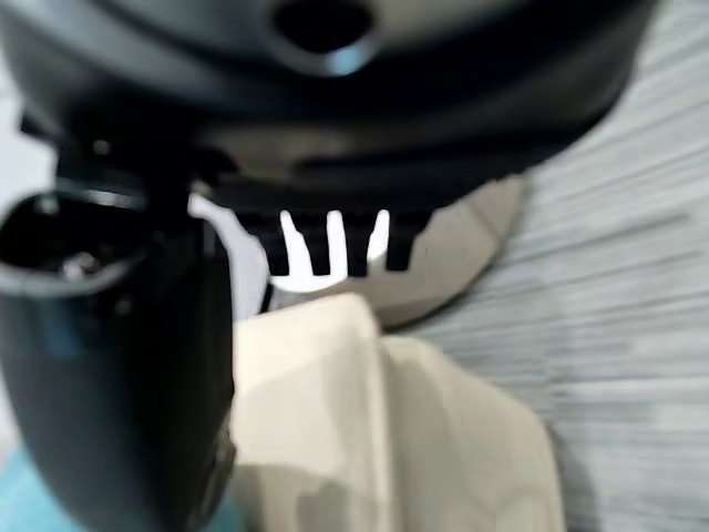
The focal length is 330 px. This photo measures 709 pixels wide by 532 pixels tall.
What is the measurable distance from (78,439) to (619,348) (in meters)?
0.73

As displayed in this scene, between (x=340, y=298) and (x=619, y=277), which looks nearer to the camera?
(x=340, y=298)

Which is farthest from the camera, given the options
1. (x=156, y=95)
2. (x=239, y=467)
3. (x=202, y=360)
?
(x=239, y=467)

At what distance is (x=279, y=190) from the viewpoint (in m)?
0.07

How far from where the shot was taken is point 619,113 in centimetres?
74.1

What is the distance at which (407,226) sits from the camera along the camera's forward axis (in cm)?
11.8

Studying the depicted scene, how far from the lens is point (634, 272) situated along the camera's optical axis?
608mm

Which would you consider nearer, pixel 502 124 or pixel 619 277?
pixel 502 124

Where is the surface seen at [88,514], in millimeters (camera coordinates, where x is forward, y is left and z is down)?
(62, 50, 45)

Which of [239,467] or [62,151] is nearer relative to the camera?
[62,151]

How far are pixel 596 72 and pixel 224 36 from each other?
52mm

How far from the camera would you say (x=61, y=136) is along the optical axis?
0.05 m

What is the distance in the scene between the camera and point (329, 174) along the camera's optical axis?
0.06 m

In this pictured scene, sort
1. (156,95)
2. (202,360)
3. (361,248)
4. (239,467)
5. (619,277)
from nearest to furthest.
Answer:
(156,95) → (202,360) → (361,248) → (239,467) → (619,277)

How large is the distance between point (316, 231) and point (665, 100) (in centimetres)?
95.9

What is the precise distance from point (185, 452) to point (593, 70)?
0.318 ft

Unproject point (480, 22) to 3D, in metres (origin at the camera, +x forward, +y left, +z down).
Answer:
(0.041, -0.015, -0.031)

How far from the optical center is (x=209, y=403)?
7.2 centimetres

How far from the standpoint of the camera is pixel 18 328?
0.05 meters

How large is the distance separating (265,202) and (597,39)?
0.205 ft

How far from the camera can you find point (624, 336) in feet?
1.91

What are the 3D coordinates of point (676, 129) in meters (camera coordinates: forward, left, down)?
(0.678, -0.661, -0.304)
